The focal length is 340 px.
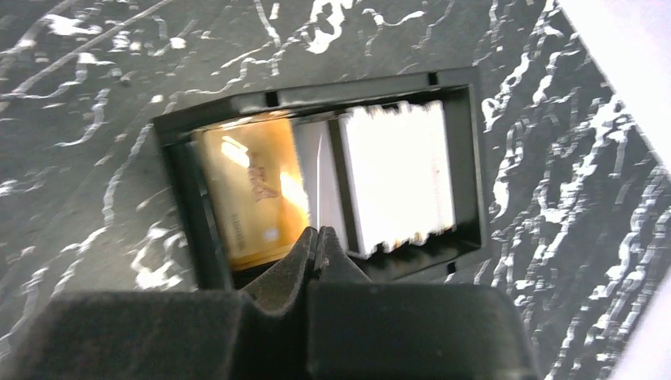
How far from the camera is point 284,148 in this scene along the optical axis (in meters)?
0.20

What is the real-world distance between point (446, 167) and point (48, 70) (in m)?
0.23

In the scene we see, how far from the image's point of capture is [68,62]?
188 mm

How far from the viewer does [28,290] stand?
19.5 cm

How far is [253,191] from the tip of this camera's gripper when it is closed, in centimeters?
7.0

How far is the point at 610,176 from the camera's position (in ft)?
1.25

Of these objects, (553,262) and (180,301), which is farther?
(553,262)

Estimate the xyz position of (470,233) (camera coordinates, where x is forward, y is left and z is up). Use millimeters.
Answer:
(219, -86, -25)

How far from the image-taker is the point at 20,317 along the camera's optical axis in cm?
19.6

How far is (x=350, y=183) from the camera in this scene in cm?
19.7

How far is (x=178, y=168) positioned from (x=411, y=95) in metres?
0.14

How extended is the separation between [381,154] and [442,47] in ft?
0.44

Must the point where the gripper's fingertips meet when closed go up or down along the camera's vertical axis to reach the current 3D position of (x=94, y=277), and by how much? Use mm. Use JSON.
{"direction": "down", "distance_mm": 33}

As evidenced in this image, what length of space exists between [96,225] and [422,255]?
0.646 ft

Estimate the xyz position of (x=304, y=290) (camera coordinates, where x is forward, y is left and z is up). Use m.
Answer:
(0.078, 0.007, -0.022)

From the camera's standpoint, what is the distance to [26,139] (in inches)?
7.30

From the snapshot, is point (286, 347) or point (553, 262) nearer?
point (286, 347)

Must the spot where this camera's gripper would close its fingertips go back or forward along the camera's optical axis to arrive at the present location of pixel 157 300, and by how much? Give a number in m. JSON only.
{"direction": "back", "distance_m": 0.116}

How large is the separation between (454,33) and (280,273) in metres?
0.27

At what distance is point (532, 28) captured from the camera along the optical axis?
30.8 cm

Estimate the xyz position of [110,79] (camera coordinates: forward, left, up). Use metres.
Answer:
(0.196, 0.130, 0.066)

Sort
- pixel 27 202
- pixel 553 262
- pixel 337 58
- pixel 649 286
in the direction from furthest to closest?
pixel 649 286 → pixel 553 262 → pixel 337 58 → pixel 27 202

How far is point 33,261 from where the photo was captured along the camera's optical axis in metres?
0.19

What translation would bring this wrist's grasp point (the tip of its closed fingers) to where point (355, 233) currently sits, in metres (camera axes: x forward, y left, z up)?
(0.054, -0.019, -0.006)

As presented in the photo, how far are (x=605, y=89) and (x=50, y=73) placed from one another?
0.47 m

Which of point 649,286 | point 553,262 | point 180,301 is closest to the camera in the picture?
point 180,301

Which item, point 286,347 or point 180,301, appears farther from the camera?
point 286,347
